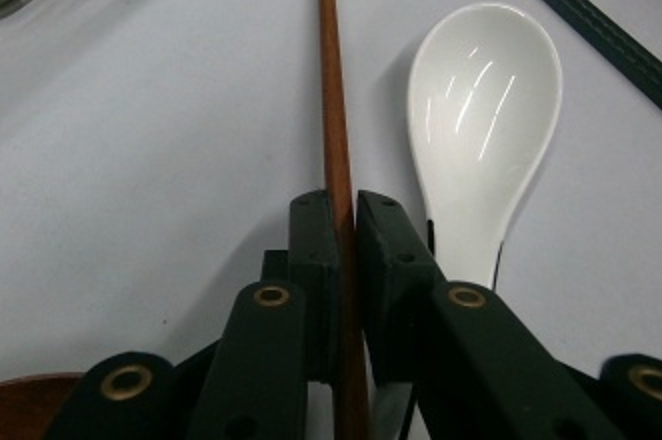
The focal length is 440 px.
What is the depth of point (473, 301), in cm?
6.7
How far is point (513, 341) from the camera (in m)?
0.06
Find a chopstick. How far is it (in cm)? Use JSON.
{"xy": [349, 385], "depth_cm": 7.5}
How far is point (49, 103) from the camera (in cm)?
12.6
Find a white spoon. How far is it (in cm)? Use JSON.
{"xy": [485, 75], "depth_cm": 12.0}
